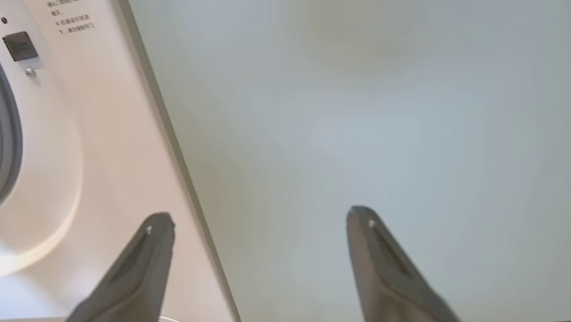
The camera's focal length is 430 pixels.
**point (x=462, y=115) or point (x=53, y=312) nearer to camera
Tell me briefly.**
Point (x=462, y=115) is nearer.

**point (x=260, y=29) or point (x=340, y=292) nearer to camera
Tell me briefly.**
Point (x=260, y=29) is nearer.

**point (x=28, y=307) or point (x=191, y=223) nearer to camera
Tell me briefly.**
Point (x=191, y=223) is nearer.

